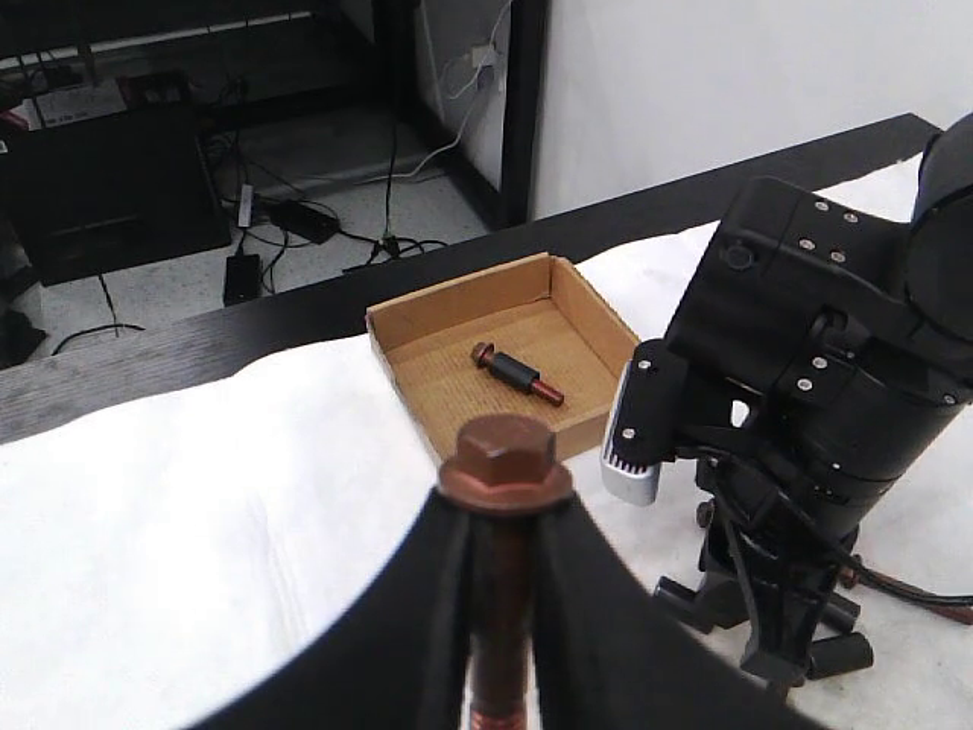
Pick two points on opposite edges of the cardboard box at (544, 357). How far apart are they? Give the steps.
Actual span: about 16.6 cm
Opposite edges: (404, 402), (630, 330)
Apparent span = sqrt((630 - 404)^2 + (402 - 330)^2) = 237 px
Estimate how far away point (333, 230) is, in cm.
183.4
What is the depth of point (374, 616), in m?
0.079
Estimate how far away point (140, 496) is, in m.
0.464
